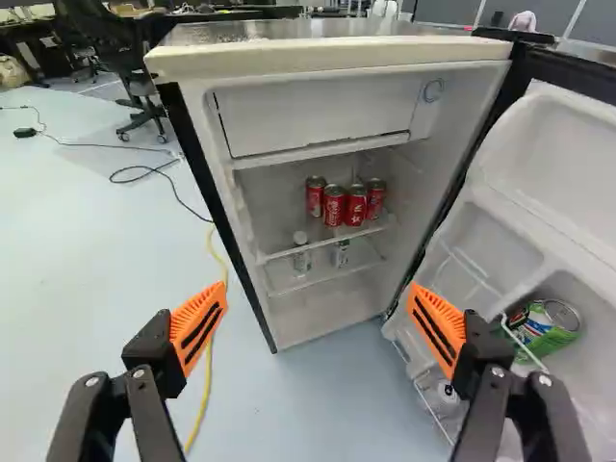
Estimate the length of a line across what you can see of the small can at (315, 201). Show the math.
Real size ~ 10.7 cm
Opposite edges: (315, 176), (315, 217)
Size in the image = 217 - 176 = 41 px
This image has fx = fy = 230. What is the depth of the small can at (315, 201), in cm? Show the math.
Distance from the camera = focal length * real size / size in the image = 230 * 10.7 / 41 = 60.0 cm
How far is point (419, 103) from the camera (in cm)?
40.6
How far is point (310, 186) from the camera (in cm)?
58.4
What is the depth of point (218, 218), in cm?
33.4
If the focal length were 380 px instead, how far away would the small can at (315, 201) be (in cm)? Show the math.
Distance from the camera = focal length * real size / size in the image = 380 * 10.7 / 41 = 99.2 cm
